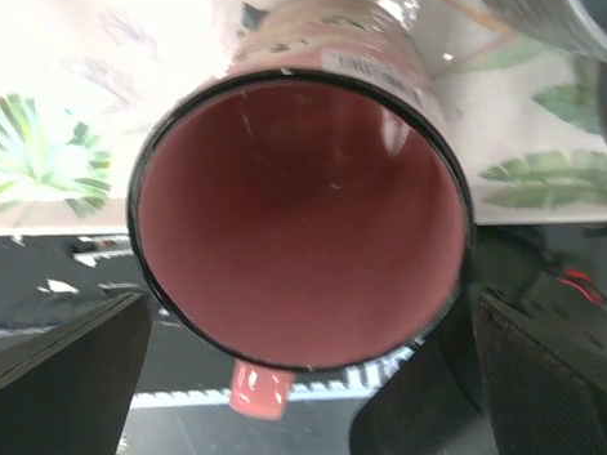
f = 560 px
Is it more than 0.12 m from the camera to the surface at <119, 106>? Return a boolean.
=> true
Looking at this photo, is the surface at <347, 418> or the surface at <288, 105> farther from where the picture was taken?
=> surface at <347, 418>
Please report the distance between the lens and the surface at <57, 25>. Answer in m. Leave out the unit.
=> 0.238
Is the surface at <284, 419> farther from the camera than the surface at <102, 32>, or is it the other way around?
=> surface at <284, 419>
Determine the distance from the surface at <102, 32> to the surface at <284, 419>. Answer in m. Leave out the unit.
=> 0.237
